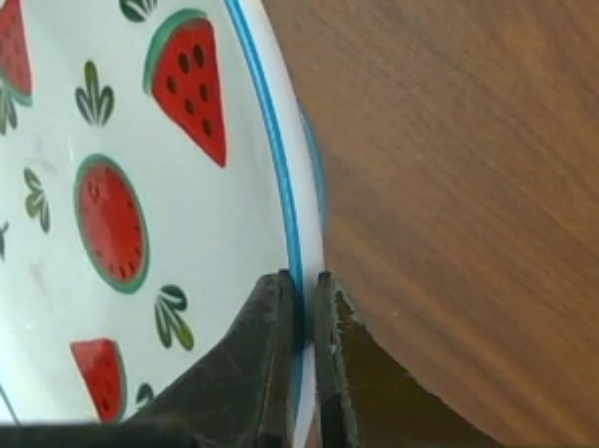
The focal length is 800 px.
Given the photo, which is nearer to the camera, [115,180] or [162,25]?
[162,25]

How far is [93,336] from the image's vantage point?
0.244m

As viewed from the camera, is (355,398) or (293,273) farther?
(293,273)

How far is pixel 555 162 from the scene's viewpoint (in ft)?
1.094

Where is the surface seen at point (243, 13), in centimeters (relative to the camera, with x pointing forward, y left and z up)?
(14.1, 1.0, 3.8)

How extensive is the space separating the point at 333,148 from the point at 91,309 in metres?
0.124

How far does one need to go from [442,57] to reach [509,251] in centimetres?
8.8

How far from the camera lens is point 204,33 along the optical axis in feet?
0.547

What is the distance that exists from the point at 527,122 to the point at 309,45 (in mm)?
97

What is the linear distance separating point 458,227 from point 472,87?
2.30 inches

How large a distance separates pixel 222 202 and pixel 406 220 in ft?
0.553

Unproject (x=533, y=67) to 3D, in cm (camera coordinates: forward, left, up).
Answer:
(32.3, -9.6, 6.4)

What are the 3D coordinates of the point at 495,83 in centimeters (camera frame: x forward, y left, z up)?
(32.3, -8.0, 5.8)

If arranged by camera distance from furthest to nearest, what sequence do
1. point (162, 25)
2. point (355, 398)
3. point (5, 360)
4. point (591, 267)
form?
point (591, 267) → point (5, 360) → point (162, 25) → point (355, 398)

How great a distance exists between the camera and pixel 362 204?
0.328 meters

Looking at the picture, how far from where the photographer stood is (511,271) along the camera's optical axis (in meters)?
0.342

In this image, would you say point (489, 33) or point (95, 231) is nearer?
point (95, 231)

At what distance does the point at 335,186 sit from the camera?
0.325 metres

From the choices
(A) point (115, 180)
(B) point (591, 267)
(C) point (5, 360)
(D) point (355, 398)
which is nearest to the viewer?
(D) point (355, 398)

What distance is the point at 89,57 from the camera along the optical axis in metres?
0.211

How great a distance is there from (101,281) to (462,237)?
0.534 ft

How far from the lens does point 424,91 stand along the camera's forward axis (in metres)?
0.320

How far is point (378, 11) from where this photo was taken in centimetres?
31.1
